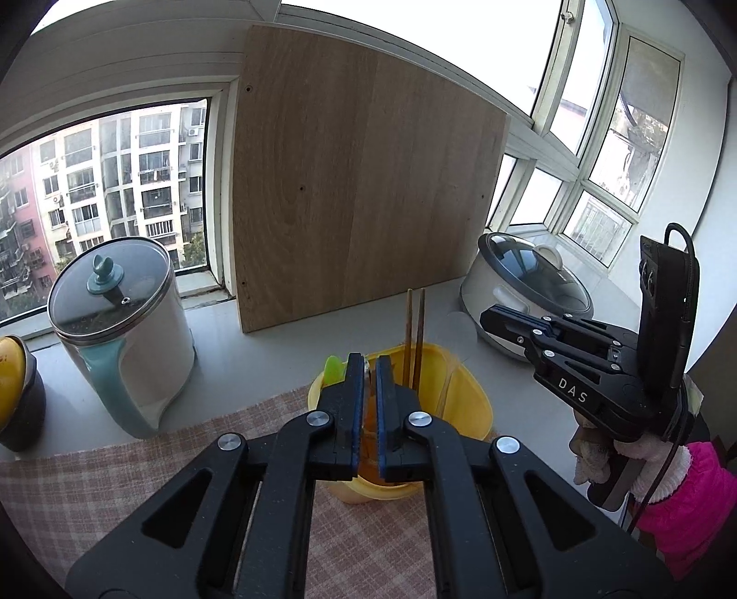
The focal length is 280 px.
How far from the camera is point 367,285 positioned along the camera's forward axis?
49.1 centimetres

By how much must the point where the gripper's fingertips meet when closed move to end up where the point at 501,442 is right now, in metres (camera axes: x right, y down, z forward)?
(0.036, 0.007, -0.067)

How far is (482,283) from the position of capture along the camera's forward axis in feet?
1.536

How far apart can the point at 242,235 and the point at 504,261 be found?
0.415 m

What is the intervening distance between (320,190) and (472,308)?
335 mm

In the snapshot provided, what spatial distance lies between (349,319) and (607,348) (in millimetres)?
380

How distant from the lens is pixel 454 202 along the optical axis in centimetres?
51.7

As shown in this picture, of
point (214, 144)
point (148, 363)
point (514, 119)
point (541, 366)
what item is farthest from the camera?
point (514, 119)

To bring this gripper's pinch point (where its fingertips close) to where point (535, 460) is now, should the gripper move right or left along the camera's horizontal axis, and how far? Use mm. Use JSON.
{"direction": "right", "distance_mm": 43}

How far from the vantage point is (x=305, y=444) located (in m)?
0.066

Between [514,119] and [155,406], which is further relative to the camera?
[514,119]

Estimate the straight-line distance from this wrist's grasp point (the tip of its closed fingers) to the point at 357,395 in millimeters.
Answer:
40

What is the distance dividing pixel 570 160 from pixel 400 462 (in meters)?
1.453

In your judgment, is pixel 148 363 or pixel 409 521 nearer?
pixel 148 363

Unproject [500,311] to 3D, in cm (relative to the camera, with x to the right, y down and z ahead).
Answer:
(9.7, 1.5, 19.6)

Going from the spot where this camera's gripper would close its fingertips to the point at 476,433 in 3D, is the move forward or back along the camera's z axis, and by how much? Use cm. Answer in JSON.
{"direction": "forward", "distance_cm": 7.9}

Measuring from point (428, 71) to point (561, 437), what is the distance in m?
0.630

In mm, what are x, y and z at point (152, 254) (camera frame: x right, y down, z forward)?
(-241, -41, 247)

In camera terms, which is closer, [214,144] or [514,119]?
[214,144]

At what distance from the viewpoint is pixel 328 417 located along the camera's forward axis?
78 millimetres

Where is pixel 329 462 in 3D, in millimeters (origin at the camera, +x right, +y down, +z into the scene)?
(-10, 44, 63)

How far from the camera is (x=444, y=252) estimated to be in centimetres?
57.8

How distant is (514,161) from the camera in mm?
796

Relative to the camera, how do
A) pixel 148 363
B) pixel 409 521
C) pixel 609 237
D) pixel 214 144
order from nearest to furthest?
1. pixel 148 363
2. pixel 409 521
3. pixel 214 144
4. pixel 609 237

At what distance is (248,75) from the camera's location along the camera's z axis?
0.217 metres

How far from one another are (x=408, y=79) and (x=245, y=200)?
0.284 metres

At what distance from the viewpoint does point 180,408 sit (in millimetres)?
266
